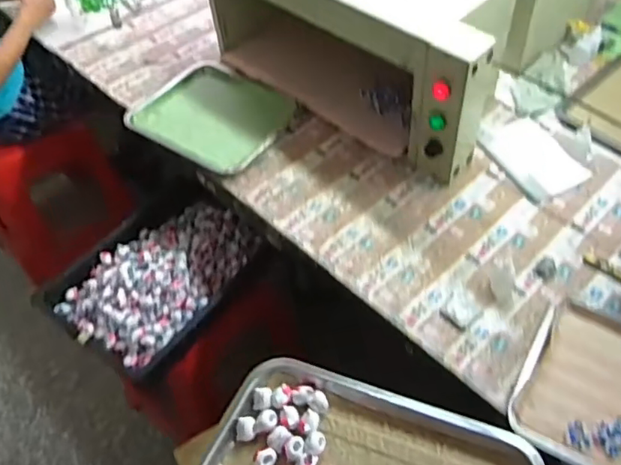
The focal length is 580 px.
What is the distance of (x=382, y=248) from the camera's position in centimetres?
97.1

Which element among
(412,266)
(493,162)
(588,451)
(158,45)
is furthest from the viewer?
(158,45)

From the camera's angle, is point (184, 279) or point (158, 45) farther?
point (158, 45)

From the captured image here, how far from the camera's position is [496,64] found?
1.107 metres

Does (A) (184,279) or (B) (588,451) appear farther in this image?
(A) (184,279)

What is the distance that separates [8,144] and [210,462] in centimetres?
114.8

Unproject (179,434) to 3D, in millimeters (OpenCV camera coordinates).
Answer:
(-293, 460, 1344)

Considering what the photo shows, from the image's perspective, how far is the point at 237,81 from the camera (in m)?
1.235

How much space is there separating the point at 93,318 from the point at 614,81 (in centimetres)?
115.0

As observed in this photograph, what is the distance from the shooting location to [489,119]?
1.128 meters

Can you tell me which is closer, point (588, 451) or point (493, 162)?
point (588, 451)

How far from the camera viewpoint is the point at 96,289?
3.820ft

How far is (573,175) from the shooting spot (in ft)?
3.285

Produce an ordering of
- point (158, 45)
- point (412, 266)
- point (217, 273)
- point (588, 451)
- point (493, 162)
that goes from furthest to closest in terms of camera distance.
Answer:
point (158, 45) → point (217, 273) → point (493, 162) → point (412, 266) → point (588, 451)

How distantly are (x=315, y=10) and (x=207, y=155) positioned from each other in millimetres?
337

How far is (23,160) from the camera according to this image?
150.9 cm

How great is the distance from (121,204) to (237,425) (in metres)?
1.133

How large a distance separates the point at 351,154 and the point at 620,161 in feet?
1.637

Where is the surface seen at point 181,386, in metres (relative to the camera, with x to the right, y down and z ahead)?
(-0.263, 0.319, 1.228)

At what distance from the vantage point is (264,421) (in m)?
0.650

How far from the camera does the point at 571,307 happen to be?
83.6cm

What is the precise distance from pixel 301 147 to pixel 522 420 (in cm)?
64.4

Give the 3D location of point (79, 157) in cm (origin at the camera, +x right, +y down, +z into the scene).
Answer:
(-59.3, -19.4, 156.1)
